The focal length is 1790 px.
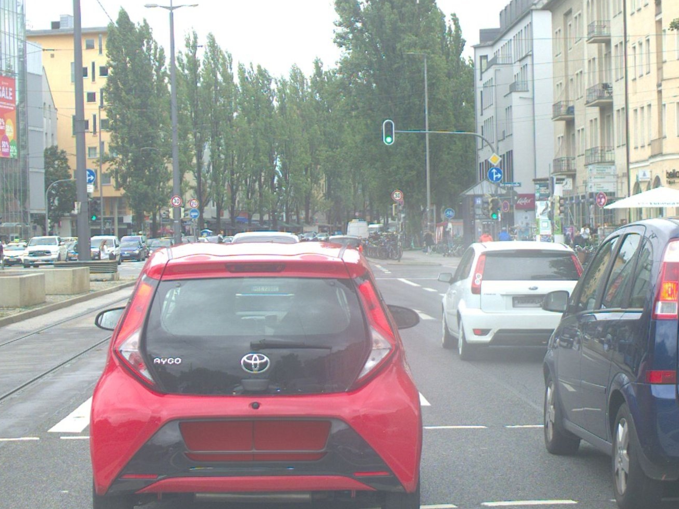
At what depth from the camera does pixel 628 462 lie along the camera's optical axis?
9.96 m

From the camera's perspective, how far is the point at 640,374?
29.6 ft

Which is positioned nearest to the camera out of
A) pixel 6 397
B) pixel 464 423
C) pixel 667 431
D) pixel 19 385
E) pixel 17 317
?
pixel 667 431

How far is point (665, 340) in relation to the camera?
9.06 meters

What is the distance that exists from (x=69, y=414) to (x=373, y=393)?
725cm

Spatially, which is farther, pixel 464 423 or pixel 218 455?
pixel 464 423

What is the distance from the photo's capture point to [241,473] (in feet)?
26.6

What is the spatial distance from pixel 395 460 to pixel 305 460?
0.41m

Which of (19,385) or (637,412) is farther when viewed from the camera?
(19,385)

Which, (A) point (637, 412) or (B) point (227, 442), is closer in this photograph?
(B) point (227, 442)

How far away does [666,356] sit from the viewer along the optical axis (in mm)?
9155

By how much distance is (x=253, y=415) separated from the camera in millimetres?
8126

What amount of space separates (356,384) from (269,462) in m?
0.53

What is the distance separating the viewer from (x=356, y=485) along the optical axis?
8.10 m

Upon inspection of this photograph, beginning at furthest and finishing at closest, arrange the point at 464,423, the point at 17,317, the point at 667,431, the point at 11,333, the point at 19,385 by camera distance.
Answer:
1. the point at 17,317
2. the point at 11,333
3. the point at 19,385
4. the point at 464,423
5. the point at 667,431

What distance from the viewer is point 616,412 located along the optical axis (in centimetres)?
1009

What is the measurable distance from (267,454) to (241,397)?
0.28 meters

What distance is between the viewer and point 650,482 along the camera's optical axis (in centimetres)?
933

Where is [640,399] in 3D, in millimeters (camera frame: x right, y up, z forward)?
(1517, -723, 9021)

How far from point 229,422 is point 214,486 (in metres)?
0.34

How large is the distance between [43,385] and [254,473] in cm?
1031

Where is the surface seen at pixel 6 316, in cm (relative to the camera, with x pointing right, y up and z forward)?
(-587, -109, 3138)

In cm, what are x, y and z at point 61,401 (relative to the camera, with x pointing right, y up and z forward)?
(-253, -133, 1618)
